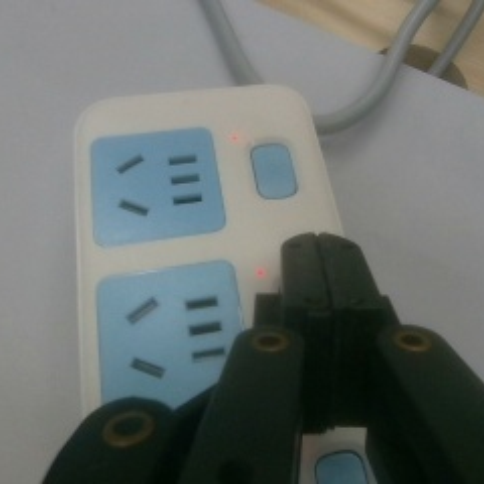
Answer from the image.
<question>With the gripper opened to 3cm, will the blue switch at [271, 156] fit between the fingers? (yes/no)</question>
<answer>Yes</answer>
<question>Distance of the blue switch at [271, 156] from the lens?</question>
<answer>The blue switch at [271, 156] appears at a camera distance of 12.8cm.</answer>
